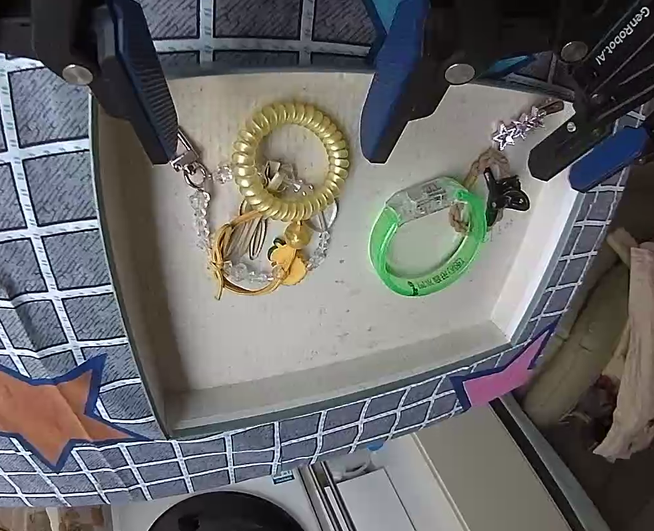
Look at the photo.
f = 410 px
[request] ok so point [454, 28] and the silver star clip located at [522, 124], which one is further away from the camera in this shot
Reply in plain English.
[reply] My answer is the silver star clip located at [522, 124].
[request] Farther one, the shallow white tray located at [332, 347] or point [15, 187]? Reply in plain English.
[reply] Farther: the shallow white tray located at [332, 347]
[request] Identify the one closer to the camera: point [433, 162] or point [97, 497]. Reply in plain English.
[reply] Point [433, 162] is nearer.
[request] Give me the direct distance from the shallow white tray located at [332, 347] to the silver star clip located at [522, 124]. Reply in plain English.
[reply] Roughly 19.5 cm in a straight line.
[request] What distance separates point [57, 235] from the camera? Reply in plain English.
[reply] Somewhere near 16.1 cm.
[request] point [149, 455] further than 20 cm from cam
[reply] Yes.
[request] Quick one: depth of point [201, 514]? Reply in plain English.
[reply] Its depth is about 99.0 cm.
